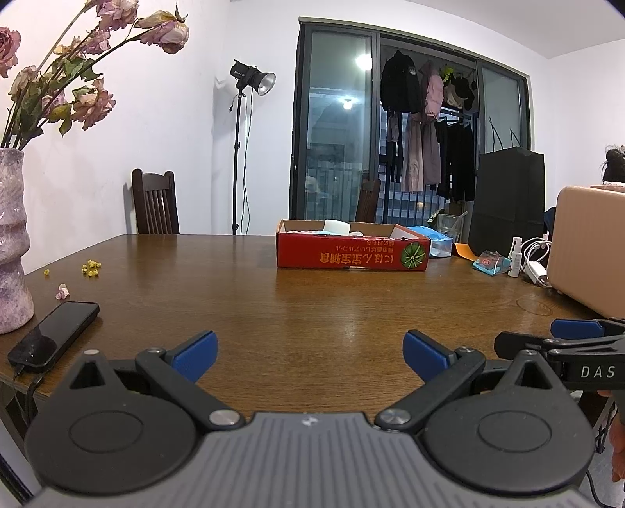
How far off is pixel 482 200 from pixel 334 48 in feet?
6.53

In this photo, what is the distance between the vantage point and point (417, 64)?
8.147 feet

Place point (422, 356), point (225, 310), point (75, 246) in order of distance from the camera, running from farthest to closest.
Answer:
1. point (75, 246)
2. point (225, 310)
3. point (422, 356)

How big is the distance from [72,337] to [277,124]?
2057 millimetres

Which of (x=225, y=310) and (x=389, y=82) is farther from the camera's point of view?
(x=389, y=82)

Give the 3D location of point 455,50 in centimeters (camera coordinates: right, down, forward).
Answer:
(131.2, -191.4, 189.9)

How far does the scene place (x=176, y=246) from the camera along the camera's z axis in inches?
28.98

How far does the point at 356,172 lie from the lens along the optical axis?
2291mm

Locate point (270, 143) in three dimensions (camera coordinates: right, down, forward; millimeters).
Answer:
(-301, -863, 2015)

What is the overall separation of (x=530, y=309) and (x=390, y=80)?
284.7 cm

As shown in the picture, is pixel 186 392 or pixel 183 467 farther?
pixel 186 392

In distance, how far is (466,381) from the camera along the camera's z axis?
0.07 metres

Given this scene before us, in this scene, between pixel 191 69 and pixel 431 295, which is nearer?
pixel 431 295

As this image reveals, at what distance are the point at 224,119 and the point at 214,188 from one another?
539 millimetres

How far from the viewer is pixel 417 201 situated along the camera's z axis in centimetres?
372.2

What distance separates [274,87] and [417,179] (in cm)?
205.1

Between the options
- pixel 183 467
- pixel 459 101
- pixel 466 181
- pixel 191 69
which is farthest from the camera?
pixel 466 181

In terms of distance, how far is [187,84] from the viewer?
1.32m

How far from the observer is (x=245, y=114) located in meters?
1.91

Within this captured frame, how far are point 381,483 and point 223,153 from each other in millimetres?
2240

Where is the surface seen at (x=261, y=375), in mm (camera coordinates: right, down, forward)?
(-46, 106, 254)

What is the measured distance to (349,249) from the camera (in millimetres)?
582

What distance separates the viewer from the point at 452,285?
51.4 cm
